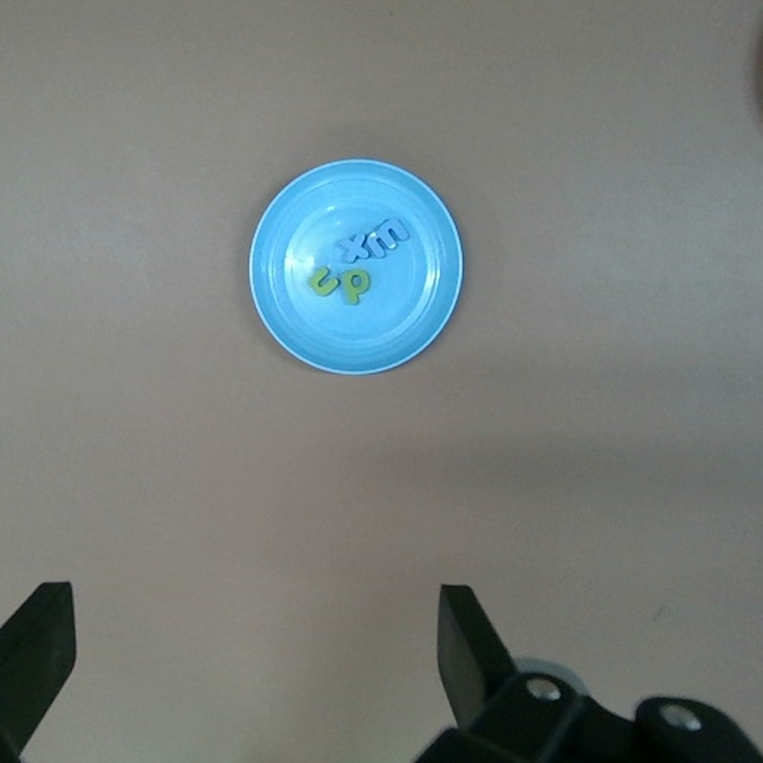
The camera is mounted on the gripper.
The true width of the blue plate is twenty centimetres.
